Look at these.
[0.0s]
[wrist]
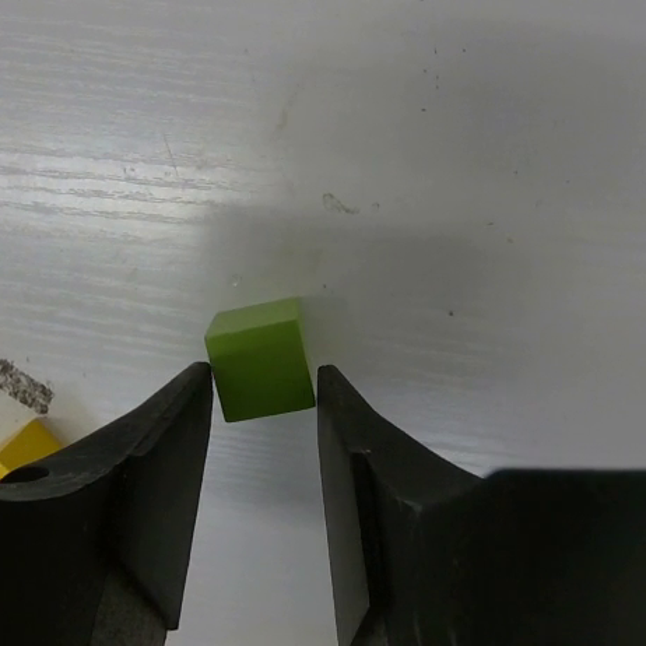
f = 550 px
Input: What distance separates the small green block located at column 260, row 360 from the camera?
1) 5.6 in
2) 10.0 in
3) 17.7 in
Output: 1
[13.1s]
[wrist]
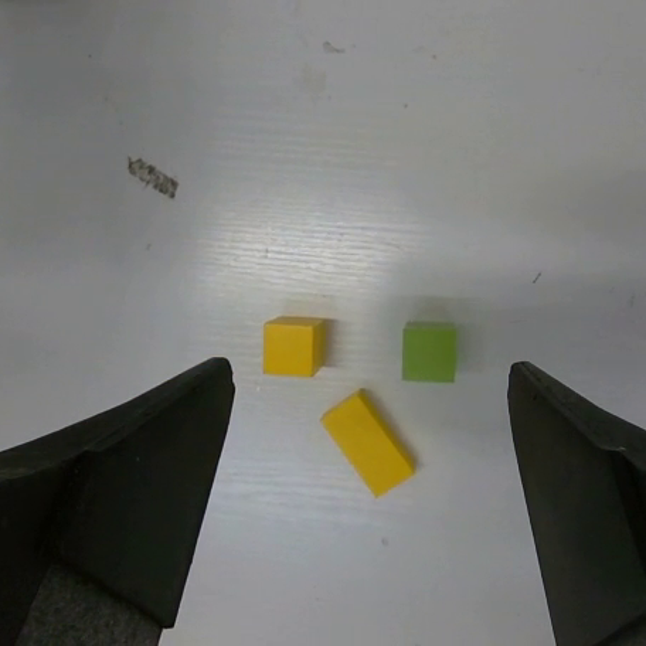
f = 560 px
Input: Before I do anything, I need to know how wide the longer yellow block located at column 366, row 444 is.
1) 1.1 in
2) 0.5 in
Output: 1
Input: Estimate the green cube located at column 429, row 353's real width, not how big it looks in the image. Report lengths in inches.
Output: 1.0 in
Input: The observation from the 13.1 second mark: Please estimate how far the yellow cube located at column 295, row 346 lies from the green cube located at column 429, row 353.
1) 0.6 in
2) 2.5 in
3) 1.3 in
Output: 2
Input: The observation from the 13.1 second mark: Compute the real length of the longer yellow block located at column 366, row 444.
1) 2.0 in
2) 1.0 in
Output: 1
